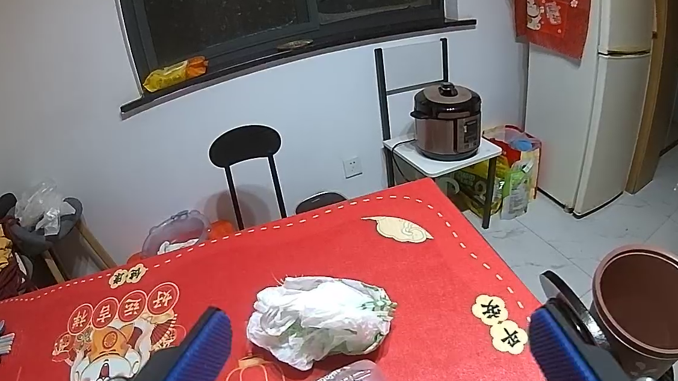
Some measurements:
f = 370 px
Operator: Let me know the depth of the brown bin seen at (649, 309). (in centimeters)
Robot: 62.2 cm.
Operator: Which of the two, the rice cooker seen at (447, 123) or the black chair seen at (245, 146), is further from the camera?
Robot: The rice cooker.
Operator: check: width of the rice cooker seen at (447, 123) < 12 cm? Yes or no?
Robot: No.
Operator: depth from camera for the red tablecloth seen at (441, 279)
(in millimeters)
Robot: 576 mm.
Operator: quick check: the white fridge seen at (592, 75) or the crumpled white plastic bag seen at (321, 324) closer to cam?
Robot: The crumpled white plastic bag.
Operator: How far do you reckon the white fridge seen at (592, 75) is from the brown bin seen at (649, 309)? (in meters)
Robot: 1.129 m.
